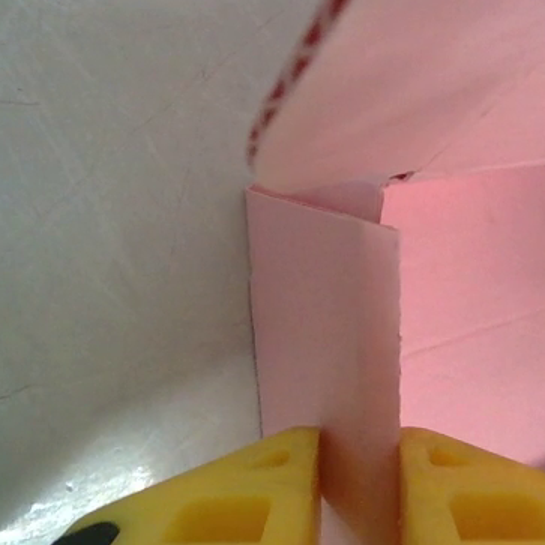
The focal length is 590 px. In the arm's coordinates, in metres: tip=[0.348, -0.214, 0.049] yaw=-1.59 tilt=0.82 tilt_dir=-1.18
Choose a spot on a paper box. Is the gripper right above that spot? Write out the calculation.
Paper box: at (518, 227)
Where the gripper would land: (356, 460)
Gap right in the picture ≈ 0.079 m
Gap up in the picture ≈ 0.028 m
Picture right, in the arm's axes = (cos(yaw), sin(yaw)) = (cos(-1.59), sin(-1.59)) = (-0.019, -1.000)
Picture up, in the arm's axes = (-sin(yaw), cos(yaw)) = (1.000, -0.019)
Move = gap right × picture right + gap up × picture up = 0.079 × (-0.019, -1.000) + 0.028 × (1.000, -0.019) = (0.026, -0.080) m
New position = tip + move = (0.348, -0.214) + (0.026, -0.080) = (0.374, -0.294) m
Length of the move = √(0.026² + (-0.080)²) = 0.084 m
Lined up (within 0.02 m)? 0.084 ≥ 0.02, so no
